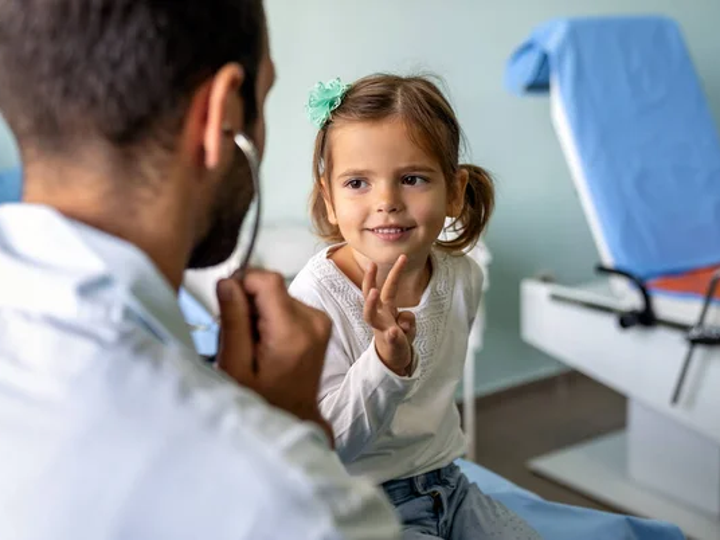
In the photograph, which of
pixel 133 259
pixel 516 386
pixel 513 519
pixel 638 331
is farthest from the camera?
pixel 516 386

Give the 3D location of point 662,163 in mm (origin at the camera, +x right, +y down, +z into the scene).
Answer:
(798, -281, 2331)

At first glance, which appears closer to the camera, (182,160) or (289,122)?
(182,160)

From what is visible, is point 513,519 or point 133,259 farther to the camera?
point 513,519

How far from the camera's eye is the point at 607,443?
99.8 inches

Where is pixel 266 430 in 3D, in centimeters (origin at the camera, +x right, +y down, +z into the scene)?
(-6, 10, 55)

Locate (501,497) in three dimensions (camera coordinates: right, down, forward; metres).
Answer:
(0.21, 0.33, 1.30)

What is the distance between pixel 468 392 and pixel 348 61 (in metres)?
0.90

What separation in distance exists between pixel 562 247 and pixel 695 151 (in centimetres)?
57

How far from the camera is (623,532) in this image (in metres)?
1.20

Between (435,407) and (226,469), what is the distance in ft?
2.02

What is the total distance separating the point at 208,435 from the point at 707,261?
2.02 meters

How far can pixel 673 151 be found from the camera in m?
2.37

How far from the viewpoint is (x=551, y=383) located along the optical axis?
2.93 meters

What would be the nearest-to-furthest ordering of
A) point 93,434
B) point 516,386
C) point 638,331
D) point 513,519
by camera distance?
point 93,434 → point 513,519 → point 638,331 → point 516,386

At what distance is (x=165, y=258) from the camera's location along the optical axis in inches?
26.4

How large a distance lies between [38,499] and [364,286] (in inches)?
18.4

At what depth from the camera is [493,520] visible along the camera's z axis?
1095 mm

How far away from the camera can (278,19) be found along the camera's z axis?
7.10 ft

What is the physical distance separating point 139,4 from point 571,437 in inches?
89.1

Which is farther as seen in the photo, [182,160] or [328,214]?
[328,214]

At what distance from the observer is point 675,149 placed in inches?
93.2

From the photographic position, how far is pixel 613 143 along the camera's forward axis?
2.26 m
